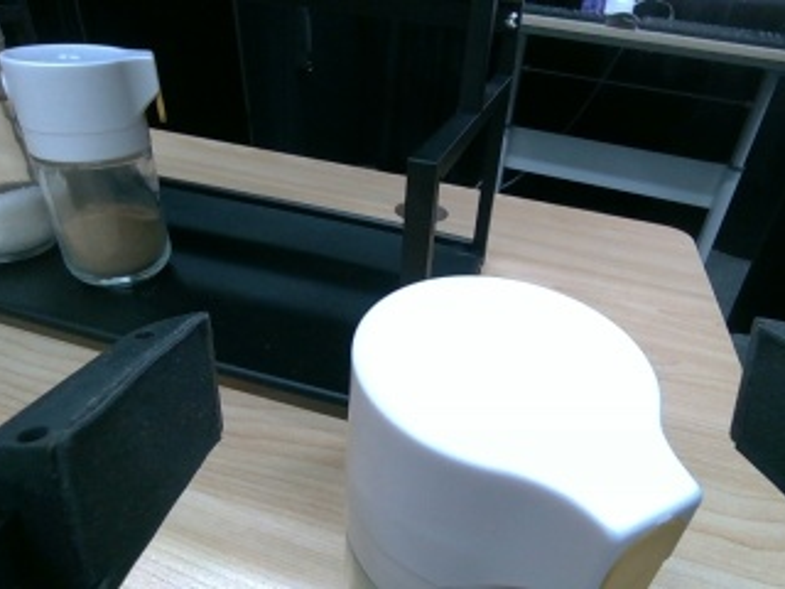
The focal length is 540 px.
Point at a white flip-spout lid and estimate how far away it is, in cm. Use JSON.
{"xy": [82, 89], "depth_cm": 25.9}
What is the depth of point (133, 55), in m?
0.282
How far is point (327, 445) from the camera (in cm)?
24.7
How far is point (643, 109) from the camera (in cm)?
176.7
